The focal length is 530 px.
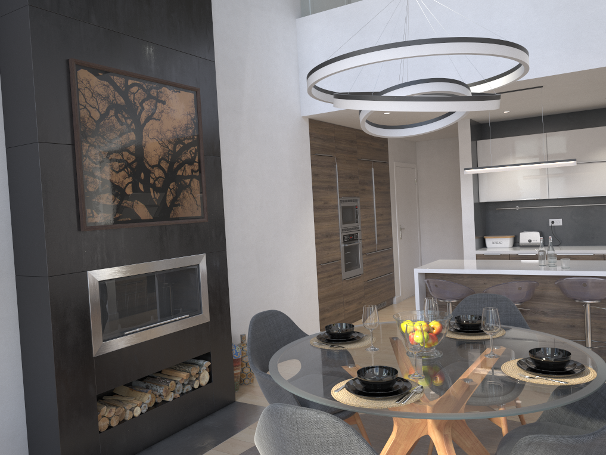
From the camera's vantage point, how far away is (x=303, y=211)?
5.75 metres

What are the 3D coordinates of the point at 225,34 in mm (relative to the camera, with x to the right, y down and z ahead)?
(-692, -1724, 4718)

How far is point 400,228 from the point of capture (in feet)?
26.6

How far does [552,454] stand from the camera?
6.27ft

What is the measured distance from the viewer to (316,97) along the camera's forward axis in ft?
8.66

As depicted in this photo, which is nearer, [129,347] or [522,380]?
[522,380]

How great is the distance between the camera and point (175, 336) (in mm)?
3674

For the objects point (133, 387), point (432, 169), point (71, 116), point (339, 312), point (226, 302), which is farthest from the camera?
point (432, 169)

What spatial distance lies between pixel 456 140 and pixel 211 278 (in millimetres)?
5737

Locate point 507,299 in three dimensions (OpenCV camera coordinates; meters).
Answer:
(1.27, 0.45, 3.27)

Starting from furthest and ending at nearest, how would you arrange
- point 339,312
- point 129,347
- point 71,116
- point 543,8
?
point 339,312, point 543,8, point 129,347, point 71,116

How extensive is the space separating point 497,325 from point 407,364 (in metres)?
0.44

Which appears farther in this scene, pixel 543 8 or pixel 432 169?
pixel 432 169

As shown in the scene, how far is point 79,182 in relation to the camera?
3047 millimetres

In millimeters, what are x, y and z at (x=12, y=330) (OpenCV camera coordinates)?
(-1668, 593, 3038)

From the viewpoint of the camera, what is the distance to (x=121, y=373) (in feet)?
10.8

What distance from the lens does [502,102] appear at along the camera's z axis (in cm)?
557

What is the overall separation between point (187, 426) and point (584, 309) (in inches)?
129

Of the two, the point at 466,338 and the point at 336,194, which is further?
the point at 336,194

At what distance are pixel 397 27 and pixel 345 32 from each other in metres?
0.57

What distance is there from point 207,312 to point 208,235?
571mm

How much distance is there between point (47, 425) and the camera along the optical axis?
9.76 ft

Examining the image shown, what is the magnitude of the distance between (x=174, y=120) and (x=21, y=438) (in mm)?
2198
